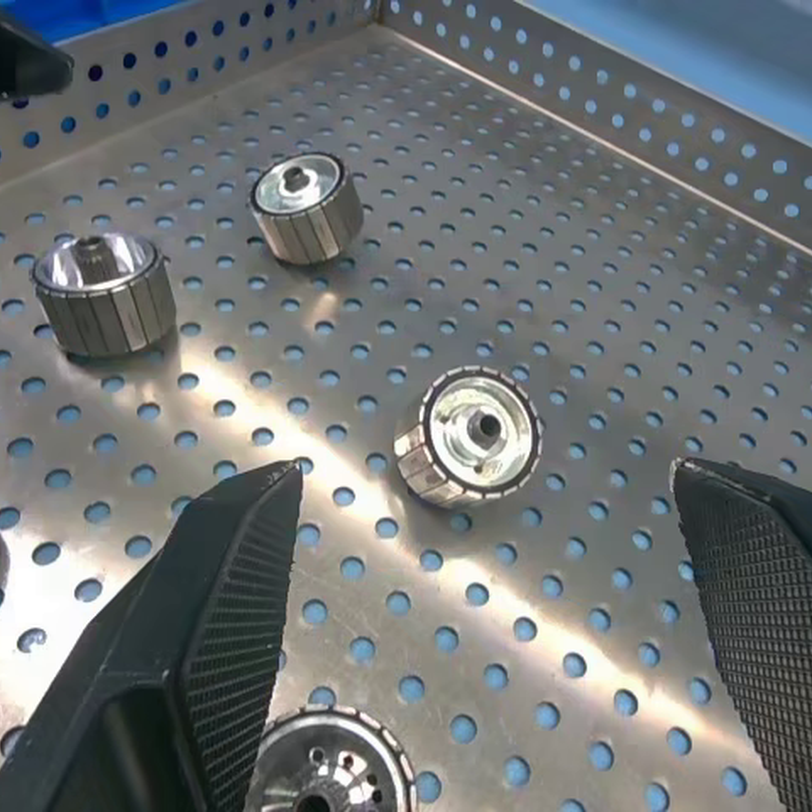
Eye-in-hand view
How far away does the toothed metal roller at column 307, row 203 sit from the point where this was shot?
0.243 meters.
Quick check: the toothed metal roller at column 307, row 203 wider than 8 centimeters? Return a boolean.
False
